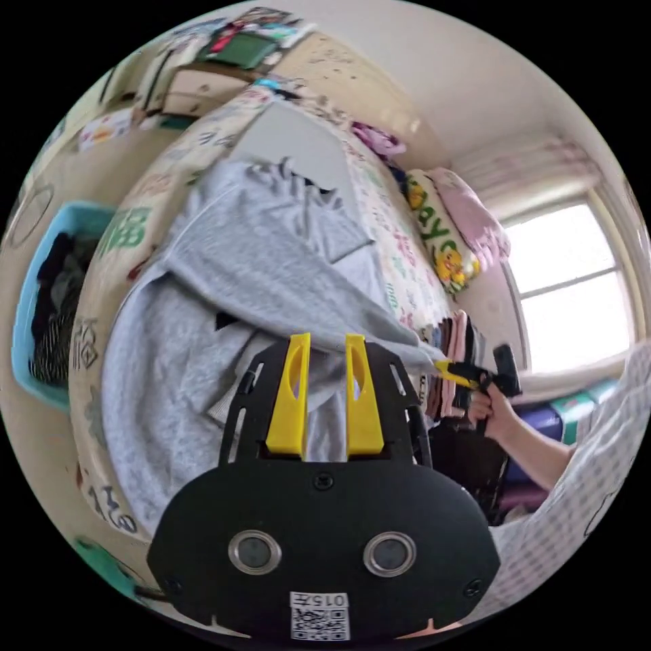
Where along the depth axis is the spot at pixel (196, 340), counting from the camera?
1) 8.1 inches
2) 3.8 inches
1)
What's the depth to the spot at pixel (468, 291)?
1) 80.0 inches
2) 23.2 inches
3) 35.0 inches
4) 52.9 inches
4)
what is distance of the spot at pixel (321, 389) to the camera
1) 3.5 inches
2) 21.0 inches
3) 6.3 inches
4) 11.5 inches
4)
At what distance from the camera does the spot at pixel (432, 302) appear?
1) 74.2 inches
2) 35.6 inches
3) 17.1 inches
2)
